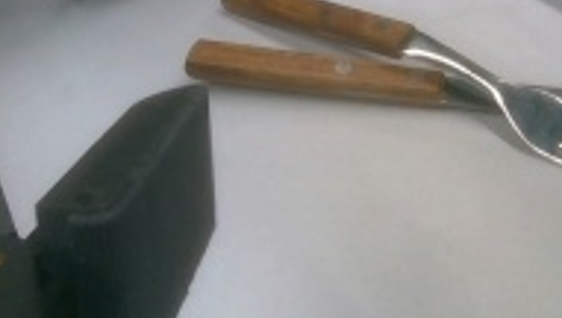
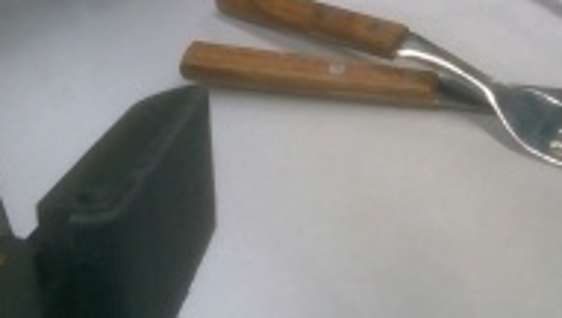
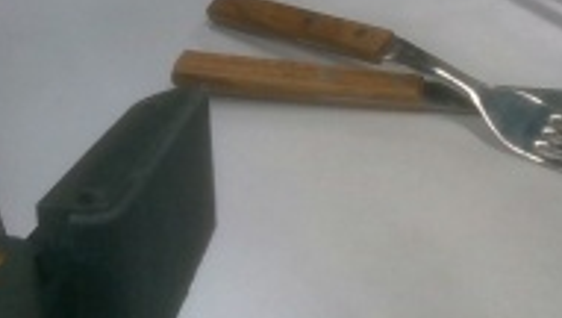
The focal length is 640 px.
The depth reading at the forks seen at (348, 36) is nine inches.
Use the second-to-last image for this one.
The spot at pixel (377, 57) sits nine inches from the camera.
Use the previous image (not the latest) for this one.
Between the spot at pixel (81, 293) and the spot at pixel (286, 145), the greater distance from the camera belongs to the spot at pixel (286, 145).
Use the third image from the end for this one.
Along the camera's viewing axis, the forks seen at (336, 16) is ten inches out.
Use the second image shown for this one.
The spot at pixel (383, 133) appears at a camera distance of nine inches.
